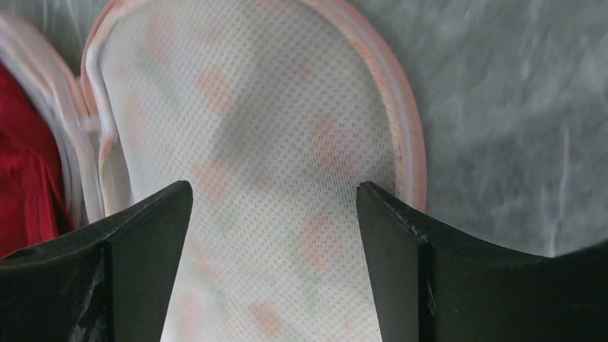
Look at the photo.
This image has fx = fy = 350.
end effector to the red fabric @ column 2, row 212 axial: 4 cm
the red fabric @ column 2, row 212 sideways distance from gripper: 19 cm to the left
